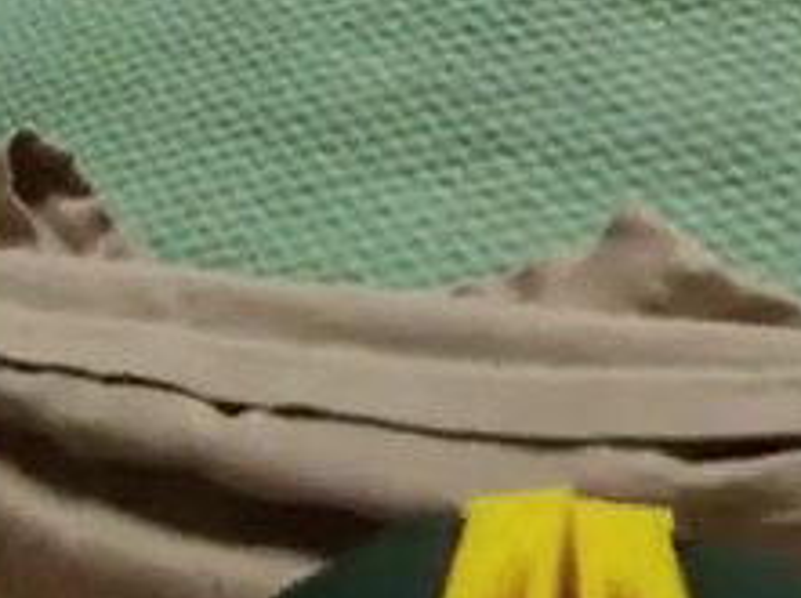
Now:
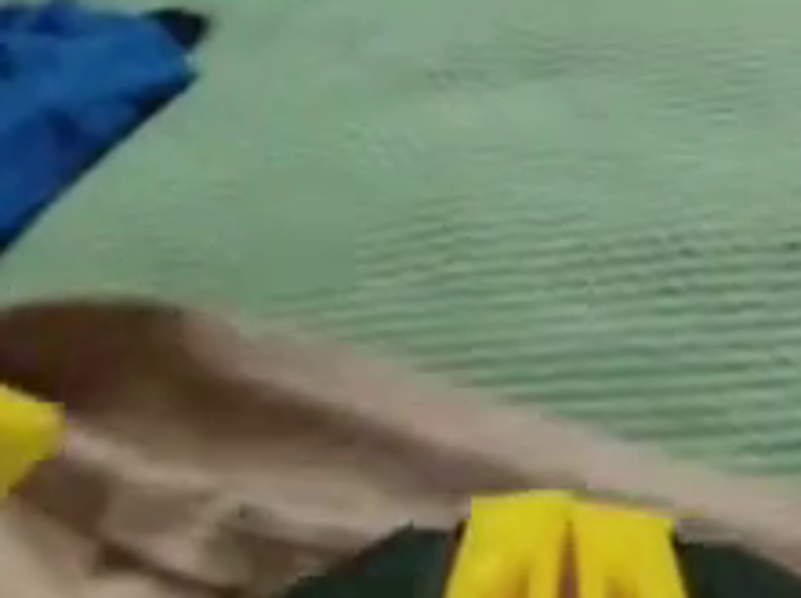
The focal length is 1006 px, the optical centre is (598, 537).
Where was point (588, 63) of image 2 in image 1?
out of view
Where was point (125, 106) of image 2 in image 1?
out of view
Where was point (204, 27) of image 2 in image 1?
out of view
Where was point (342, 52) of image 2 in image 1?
out of view
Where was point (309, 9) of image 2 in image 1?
out of view
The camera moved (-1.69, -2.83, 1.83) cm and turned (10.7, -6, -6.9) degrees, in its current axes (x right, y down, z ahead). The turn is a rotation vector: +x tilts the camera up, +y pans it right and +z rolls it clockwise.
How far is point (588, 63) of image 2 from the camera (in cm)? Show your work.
Same point in image 1: out of view, so can't triangulate
Depth by eye ≈ 35.4 cm
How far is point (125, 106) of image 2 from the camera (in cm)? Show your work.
Same point in image 1: out of view, so can't triangulate
Depth by eye ≈ 39.6 cm
